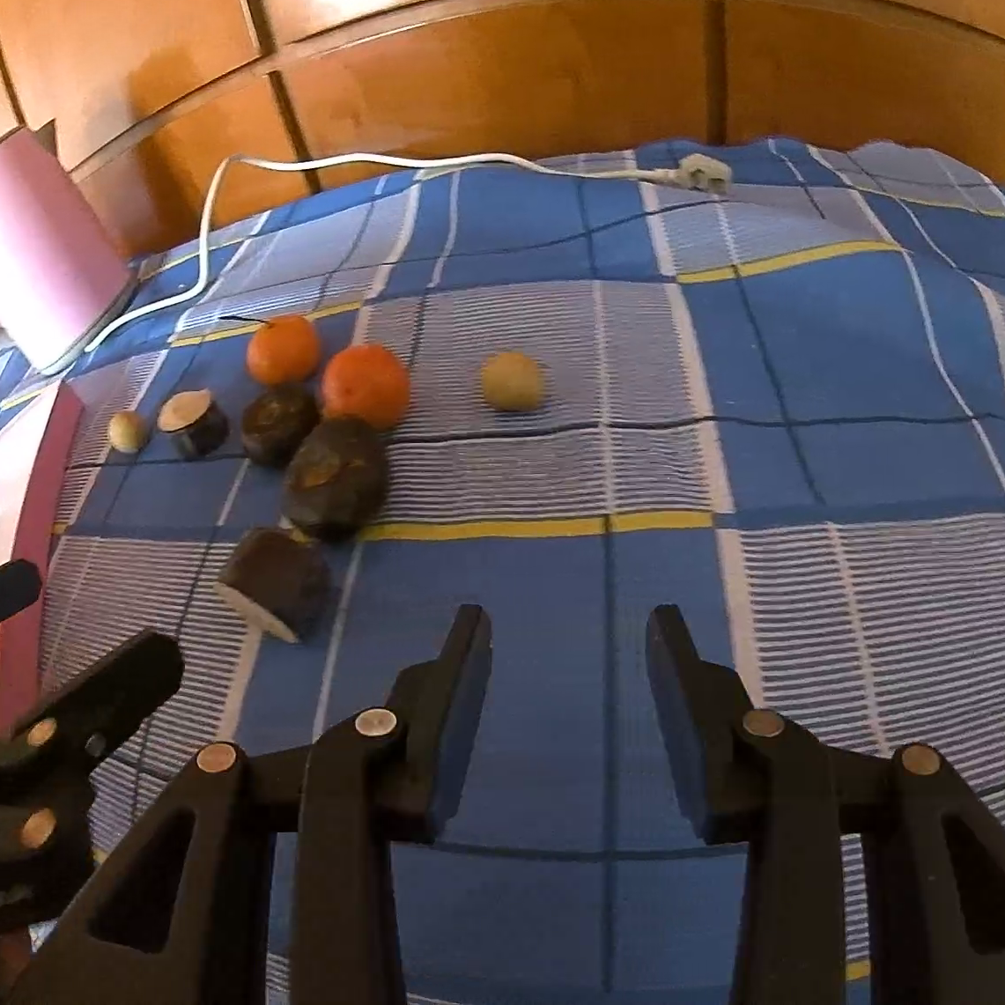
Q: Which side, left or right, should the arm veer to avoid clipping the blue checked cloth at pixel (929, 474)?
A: Left
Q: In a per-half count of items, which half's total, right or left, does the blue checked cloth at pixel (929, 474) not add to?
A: Left
